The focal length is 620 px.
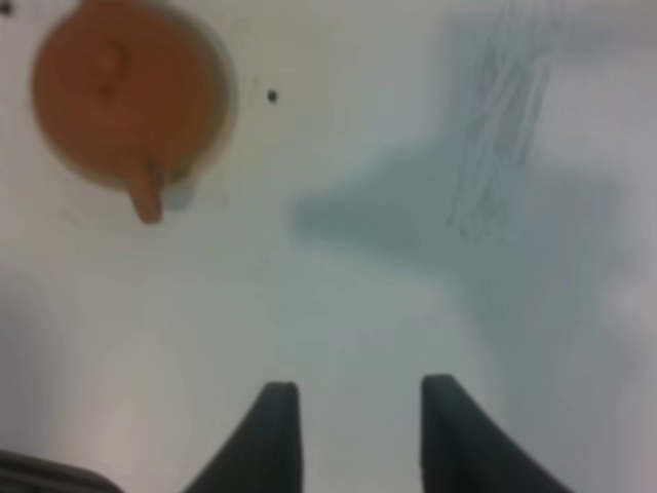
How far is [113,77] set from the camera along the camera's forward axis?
0.304 metres

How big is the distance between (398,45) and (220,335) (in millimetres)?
207

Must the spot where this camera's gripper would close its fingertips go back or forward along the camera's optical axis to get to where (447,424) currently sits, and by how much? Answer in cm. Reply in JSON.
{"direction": "back", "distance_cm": 2.5}

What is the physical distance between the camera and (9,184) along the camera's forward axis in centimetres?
35.3

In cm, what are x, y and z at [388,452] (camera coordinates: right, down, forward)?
(3.5, 12.4, 38.2)

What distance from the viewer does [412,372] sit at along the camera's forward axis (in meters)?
0.386

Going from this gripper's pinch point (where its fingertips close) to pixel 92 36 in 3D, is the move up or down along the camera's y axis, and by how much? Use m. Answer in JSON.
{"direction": "up", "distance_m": 0.134}

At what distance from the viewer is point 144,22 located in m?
0.325

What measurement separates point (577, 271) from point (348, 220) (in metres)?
0.152

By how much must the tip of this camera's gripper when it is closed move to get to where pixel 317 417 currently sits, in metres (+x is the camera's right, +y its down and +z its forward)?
(-0.010, 0.072, 0.257)

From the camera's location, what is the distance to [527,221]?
39.9cm

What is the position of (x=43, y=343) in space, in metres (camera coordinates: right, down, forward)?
(-0.162, 0.054, 0.357)

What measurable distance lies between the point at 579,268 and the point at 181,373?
256mm

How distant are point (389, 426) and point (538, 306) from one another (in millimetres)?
121

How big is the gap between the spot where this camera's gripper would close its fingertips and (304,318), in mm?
258

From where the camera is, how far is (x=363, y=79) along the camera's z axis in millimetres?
383

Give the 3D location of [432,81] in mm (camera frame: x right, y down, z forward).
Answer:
(63, -103, 390)

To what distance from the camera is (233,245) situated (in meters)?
0.371

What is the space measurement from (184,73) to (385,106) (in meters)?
0.125

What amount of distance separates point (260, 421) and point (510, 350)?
32.4cm

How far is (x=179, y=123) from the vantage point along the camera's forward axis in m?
0.321

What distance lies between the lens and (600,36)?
410 millimetres
